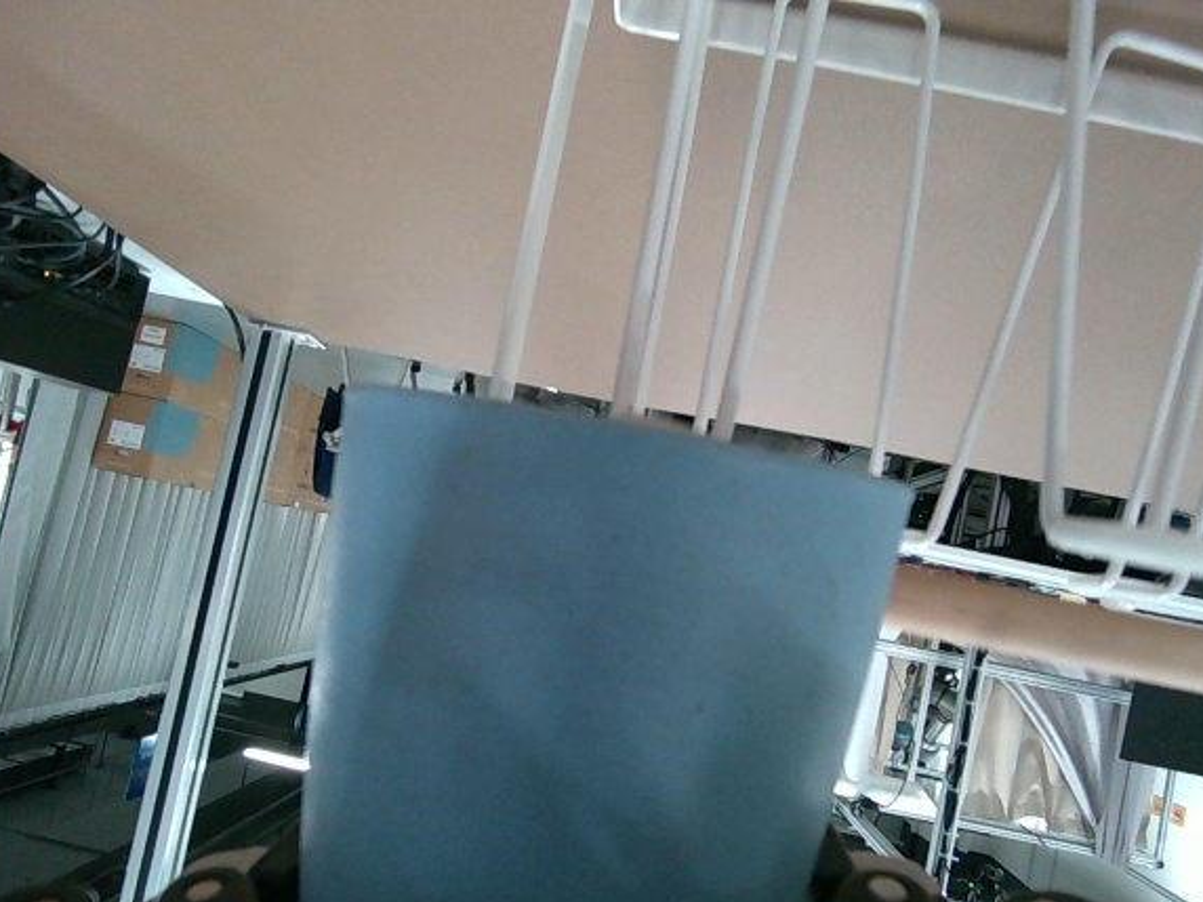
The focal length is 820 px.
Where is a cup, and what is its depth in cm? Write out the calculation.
Pixel: (575, 718)
Edge pixels: (314, 694), (843, 755)
Span in pixels = √((843 − 314)² + (755 − 694)²) = 533 px
Physical span ≈ 6.9 cm
Distance from the camera = focal length × physical span ÷ span in pixels = 820 × 6.9 ÷ 533 = 10.6 cm
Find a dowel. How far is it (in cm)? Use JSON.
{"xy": [1079, 629], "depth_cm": 16.6}
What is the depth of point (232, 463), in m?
0.860
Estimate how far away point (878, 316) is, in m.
0.486
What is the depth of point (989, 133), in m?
0.288
